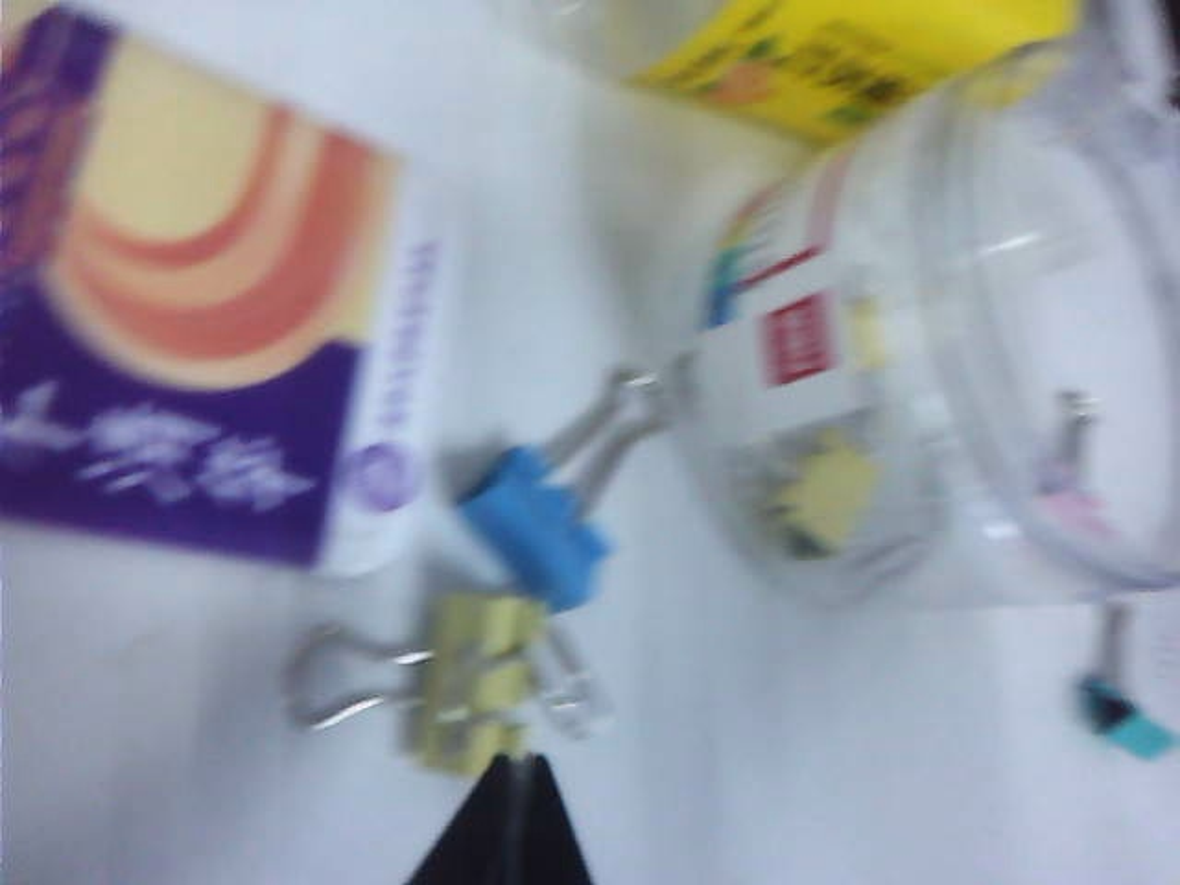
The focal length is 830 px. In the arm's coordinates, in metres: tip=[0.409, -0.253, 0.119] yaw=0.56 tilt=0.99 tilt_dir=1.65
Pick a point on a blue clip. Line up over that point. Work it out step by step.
Blue clip: pixel (539, 524)
Where the gripper would land: (391, 766)
Offset right in the picture ≈ 0.016 m
Offset up in the picture ≈ 0.037 m
Picture right, in the arm's axes = (cos(yaw), sin(yaw)) = (cos(0.56), sin(0.56)) = (0.847, 0.531)
Picture up, in the arm's axes = (-sin(yaw), cos(yaw)) = (-0.531, 0.847)
Move = offset right × picture right + offset up × picture up = 0.016 × (0.847, 0.531) + 0.037 × (-0.531, 0.847) = (-0.006, 0.040) m
Goal = tip + move = (0.409, -0.253) + (-0.006, 0.040) = (0.403, -0.213) m
Length of the move = √((-0.006)² + 0.040²) = 0.040 m
Lined up before moving (within 0.02 m)? 0.040 ≥ 0.02, so no
